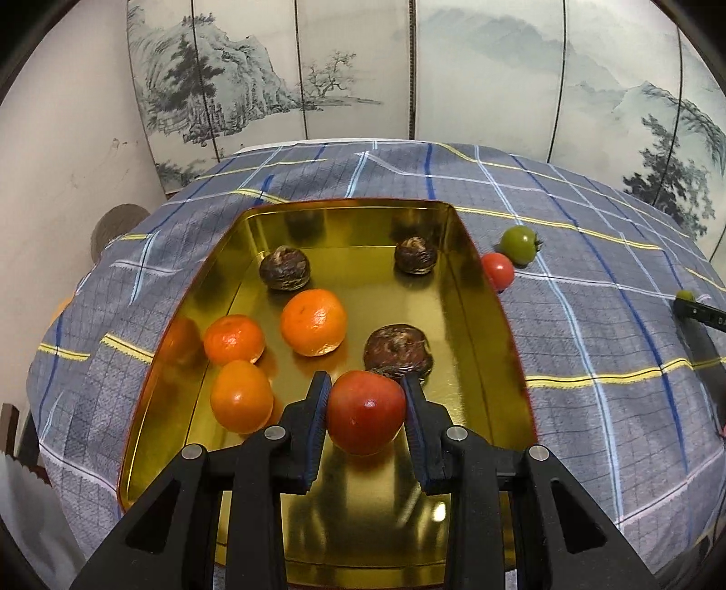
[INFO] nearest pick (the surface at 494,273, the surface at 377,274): surface at 494,273
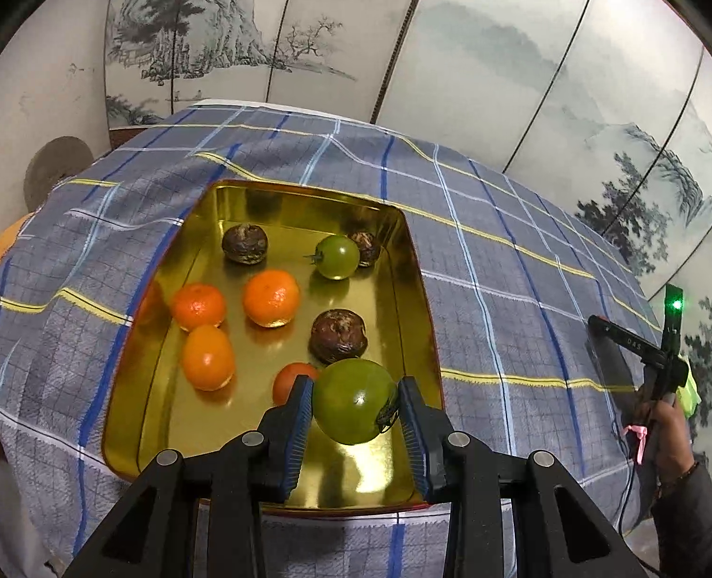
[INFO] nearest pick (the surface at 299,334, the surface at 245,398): surface at 245,398
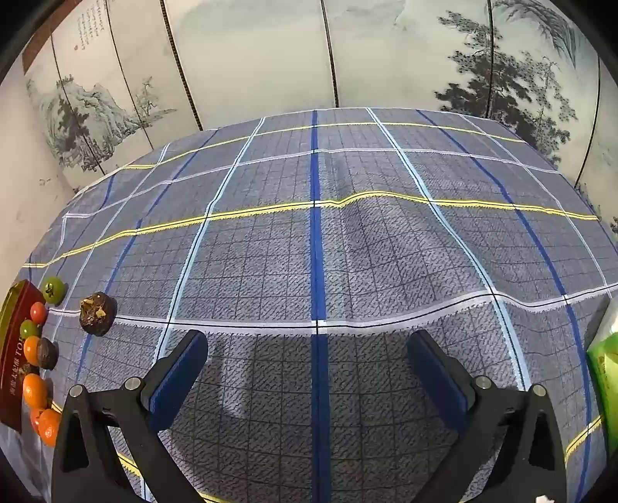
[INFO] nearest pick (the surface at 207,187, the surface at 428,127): surface at 207,187
